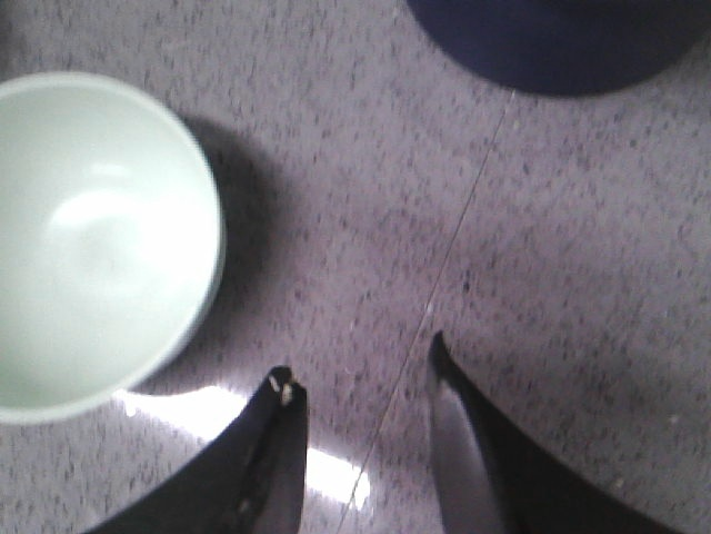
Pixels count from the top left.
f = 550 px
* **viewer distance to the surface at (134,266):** 10 inches.
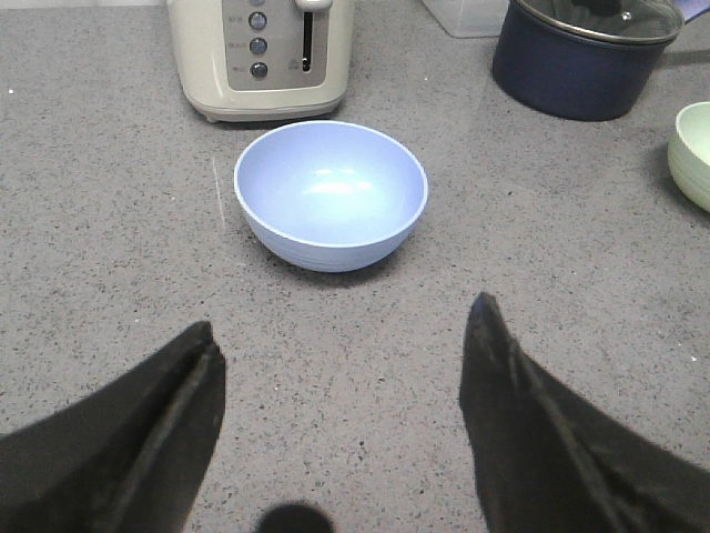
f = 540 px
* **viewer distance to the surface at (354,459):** 12 inches.
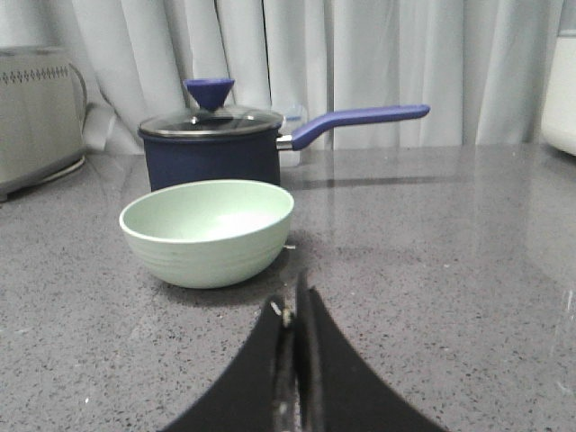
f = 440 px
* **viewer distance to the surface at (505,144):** 29 inches.
